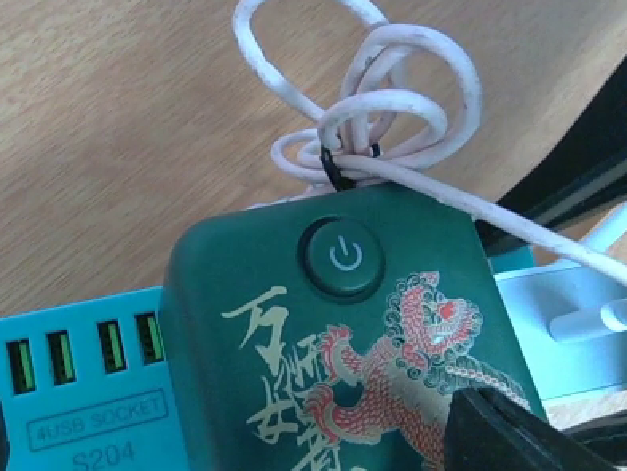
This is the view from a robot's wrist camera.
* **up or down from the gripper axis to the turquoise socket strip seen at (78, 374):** down
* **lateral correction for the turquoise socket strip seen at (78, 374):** left
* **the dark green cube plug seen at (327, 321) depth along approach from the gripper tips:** 12 mm
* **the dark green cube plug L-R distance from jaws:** right: 17 mm
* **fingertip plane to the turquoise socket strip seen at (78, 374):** 44 mm
